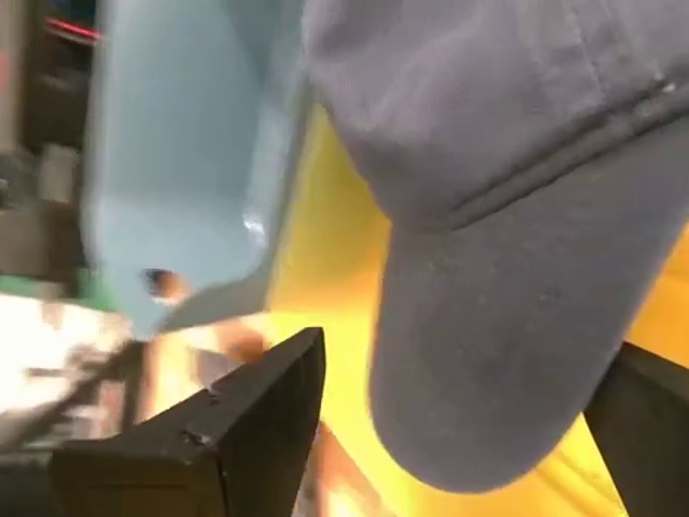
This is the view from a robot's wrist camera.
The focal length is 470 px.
- Is the hat near <537, 116> over to the right of my hand? Write 1 for yes and 0 for no.
= 1
- Which way — left or right — should the gripper slide to avoid the grey brim near <514, 291>?
= left
- Toward the grey brim near <514, 291> in the image: is the hat near <537, 116> moved up or down?
= down
